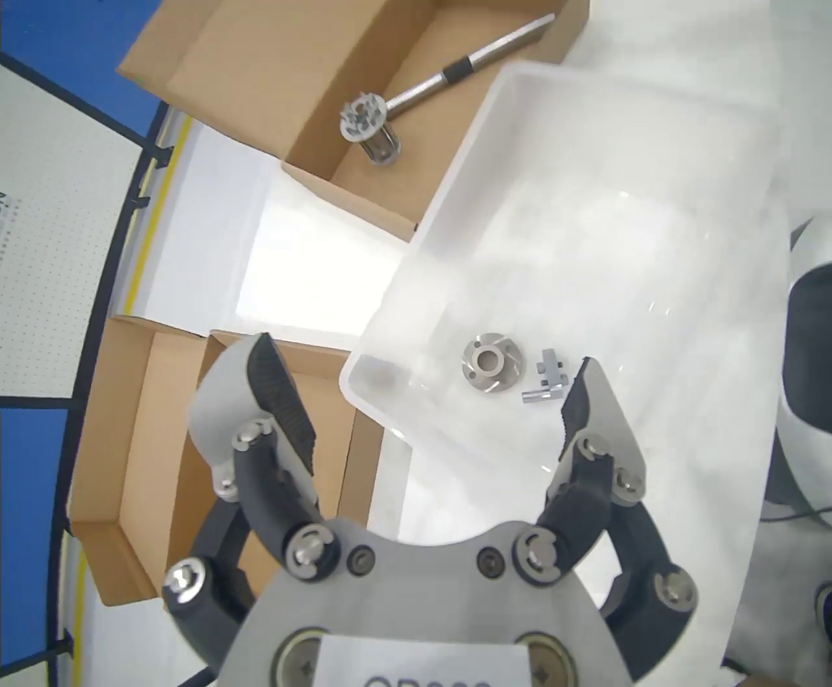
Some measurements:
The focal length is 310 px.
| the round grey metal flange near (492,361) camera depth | 29.1 cm |
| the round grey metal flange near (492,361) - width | 5.4 cm |
